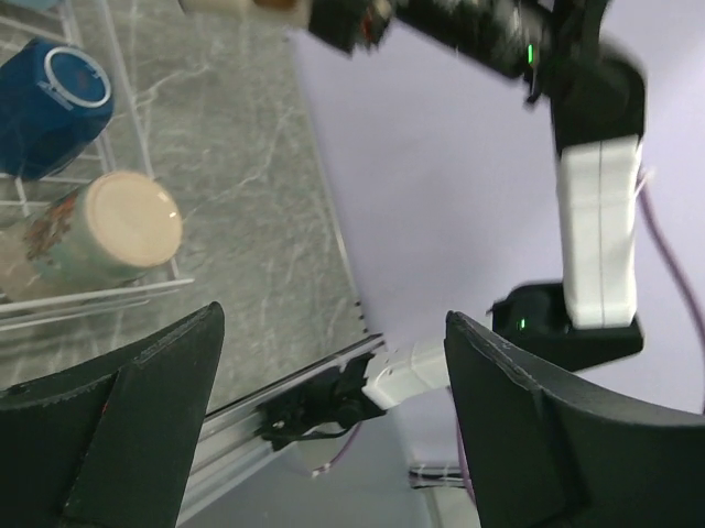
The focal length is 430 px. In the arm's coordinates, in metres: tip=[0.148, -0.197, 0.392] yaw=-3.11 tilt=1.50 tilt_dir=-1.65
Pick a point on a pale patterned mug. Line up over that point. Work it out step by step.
Pale patterned mug: at (116, 228)
Where the gripper would land: left of the image
Error right in the image ≈ -0.001 m
Error up in the image ≈ 0.112 m
Image right, in the arm's axes = (cos(yaw), sin(yaw)) = (cos(-3.11), sin(-3.11)) = (-1.000, -0.032)
Image up, in the arm's axes = (-sin(yaw), cos(yaw)) = (0.032, -1.000)
Move = error right × image right + error up × image up = -0.001 × (-1.000, -0.032) + 0.112 × (0.032, -1.000) = (0.005, -0.112) m
Target = tip + move = (0.148, -0.197) + (0.005, -0.112) = (0.153, -0.309) m
Length of the move = √(0.005² + (-0.112)²) = 0.112 m
Already lined up (within 0.02 m)? 0.112 ≥ 0.02, so no
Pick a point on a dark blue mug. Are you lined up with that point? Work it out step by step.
Dark blue mug: at (57, 105)
Where the gripper would land: left of the image
Error right in the image ≈ -0.060 m (measured in the arm's xy plane; from this camera angle, the point appears right of the landing spot)
Error up in the image ≈ 0.202 m
Image right, in the arm's axes = (cos(yaw), sin(yaw)) = (cos(-3.11), sin(-3.11)) = (-1.000, -0.032)
Image up, in the arm's axes = (-sin(yaw), cos(yaw)) = (0.032, -1.000)
Move = error right × image right + error up × image up = -0.060 × (-1.000, -0.032) + 0.202 × (0.032, -1.000) = (0.066, -0.200) m
Target = tip + move = (0.148, -0.197) + (0.066, -0.200) = (0.214, -0.397) m
Length of the move = √(0.066² + (-0.200)²) = 0.211 m
Lined up (within 0.02 m)? 0.211 ≥ 0.02, so no
